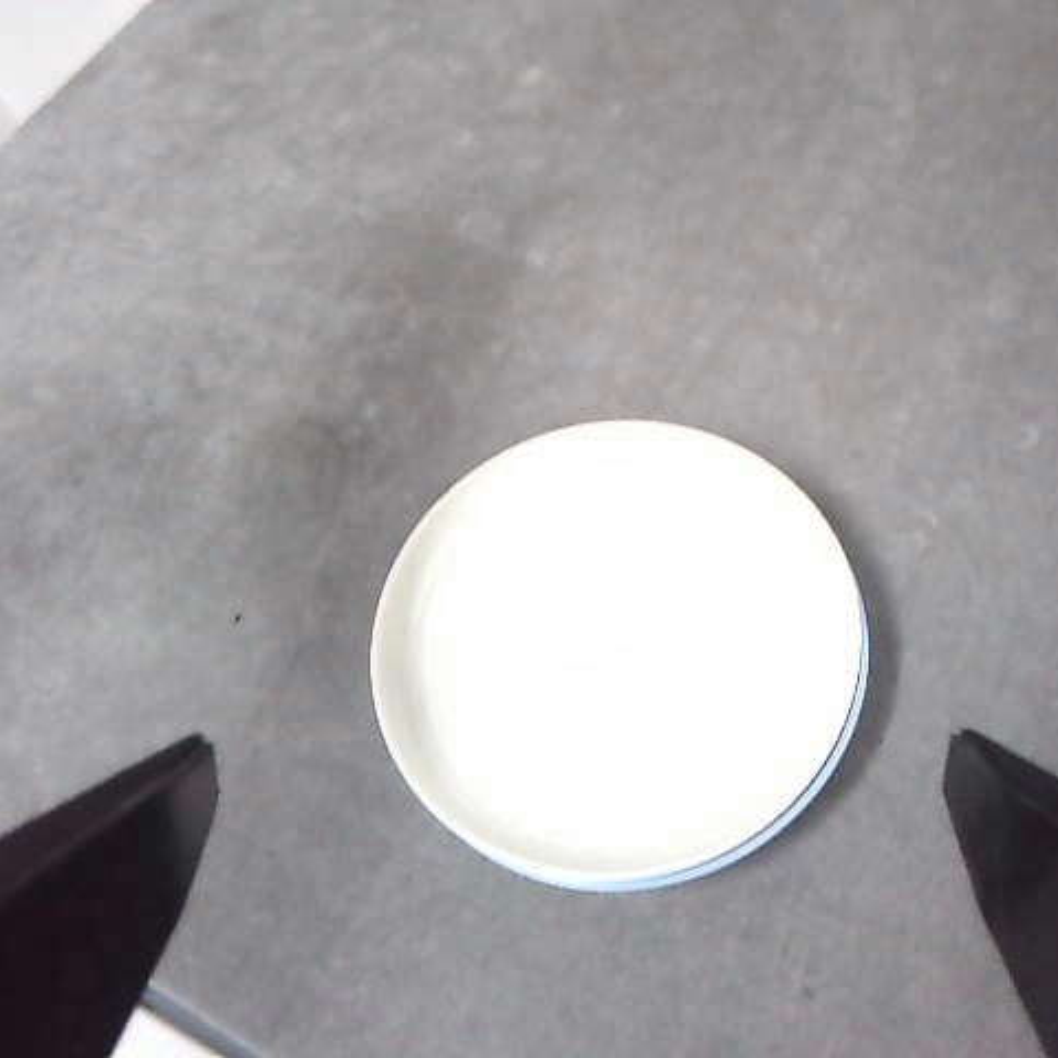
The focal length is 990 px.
width across the blue plate near column 851, row 704:
21.1 cm.
point-to-point distance the white plate near column 618, row 653–the blue plate near column 851, row 704:
10.2 cm.
the white plate near column 618, row 653 range from camera:
43.3 cm.
